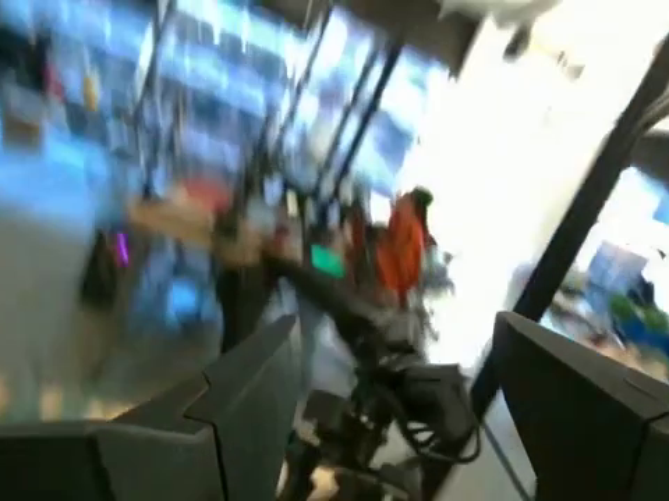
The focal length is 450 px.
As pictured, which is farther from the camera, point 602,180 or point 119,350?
point 119,350

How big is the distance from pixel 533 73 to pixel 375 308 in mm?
4330

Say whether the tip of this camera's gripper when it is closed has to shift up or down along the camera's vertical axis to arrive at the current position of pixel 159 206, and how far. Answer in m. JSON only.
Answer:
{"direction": "up", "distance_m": 0.213}

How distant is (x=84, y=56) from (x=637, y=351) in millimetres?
5000

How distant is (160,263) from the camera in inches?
107.95

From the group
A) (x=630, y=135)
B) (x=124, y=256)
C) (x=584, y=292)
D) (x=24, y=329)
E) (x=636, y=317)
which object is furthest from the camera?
(x=584, y=292)

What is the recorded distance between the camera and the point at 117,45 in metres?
3.733

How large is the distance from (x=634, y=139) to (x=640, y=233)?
440.4 cm

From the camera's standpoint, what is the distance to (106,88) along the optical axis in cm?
378.6

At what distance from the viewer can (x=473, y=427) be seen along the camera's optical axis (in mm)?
449

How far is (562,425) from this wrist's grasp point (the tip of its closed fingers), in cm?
4.2

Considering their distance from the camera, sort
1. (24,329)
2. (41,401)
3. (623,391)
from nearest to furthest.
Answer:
(623,391)
(41,401)
(24,329)

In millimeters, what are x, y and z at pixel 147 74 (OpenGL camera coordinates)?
(-1561, 1471, -3834)

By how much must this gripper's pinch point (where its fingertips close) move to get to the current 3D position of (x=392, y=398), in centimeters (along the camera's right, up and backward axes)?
(4.6, -13.6, -36.2)

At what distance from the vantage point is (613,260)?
3.998m

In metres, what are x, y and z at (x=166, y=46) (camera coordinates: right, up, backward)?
(-1.397, 1.702, -3.824)

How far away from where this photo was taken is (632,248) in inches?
164.36

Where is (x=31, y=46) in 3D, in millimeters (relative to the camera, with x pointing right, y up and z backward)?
(-2340, 1578, -3582)

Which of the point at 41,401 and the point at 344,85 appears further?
the point at 344,85

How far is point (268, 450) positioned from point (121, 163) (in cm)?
430.1

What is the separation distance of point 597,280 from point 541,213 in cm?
79.9

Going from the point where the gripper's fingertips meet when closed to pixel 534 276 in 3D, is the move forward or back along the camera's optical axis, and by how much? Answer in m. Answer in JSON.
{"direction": "forward", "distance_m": 0.544}

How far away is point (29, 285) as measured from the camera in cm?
251.4

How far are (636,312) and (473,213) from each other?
159.8 centimetres

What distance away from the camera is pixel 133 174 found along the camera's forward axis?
394.2 centimetres

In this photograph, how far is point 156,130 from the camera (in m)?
3.941

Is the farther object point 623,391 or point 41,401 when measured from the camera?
point 41,401
